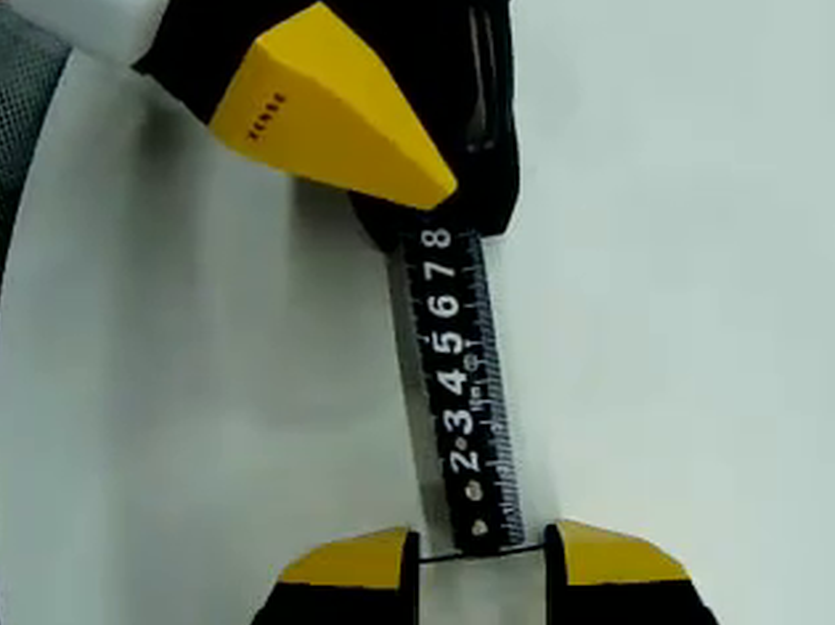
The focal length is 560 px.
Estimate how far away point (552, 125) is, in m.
0.176
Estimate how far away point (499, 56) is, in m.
0.116
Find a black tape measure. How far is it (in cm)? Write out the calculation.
Position in the image: (441, 258)
Edges: (421, 391), (502, 378)
Apparent size = √((502 − 421)² + (391 − 378)²) = 82 px
Actual size ≈ 2.0 cm
Distance from the camera = focal length × actual size / apparent size = 560 × 2.0 / 82 = 13.7 cm
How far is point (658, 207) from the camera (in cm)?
16.2
